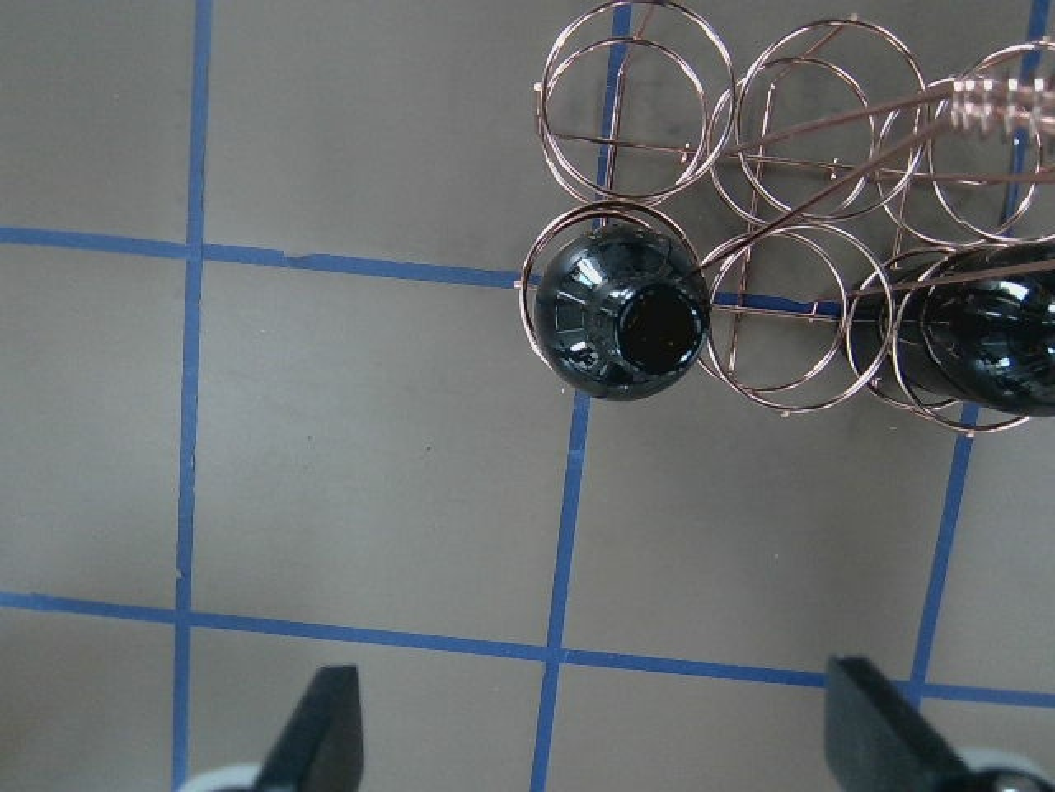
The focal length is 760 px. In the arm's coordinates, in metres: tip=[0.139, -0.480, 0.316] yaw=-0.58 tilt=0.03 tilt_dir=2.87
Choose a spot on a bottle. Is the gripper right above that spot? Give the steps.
Bottle: pixel (620, 297)
Where the gripper would land: (567, 436)
Offset right in the picture: about 0.012 m
Offset up in the picture: about 0.081 m
Picture right, in the arm's axes = (cos(yaw), sin(yaw)) = (cos(-0.58), sin(-0.58)) = (0.836, -0.548)
Picture up, in the arm's axes = (-sin(yaw), cos(yaw)) = (0.548, 0.836)
Move = offset right * picture right + offset up * picture up = 0.012 * (0.836, -0.548) + 0.081 * (0.548, 0.836) = (0.054, 0.061) m
New position = tip + move = (0.139, -0.480) + (0.054, 0.061) = (0.193, -0.419) m
Distance to move = sqrt(0.054^2 + 0.061^2) = 0.081 m
Lined up (within 0.02 m)? 0.081 >= 0.02, so no
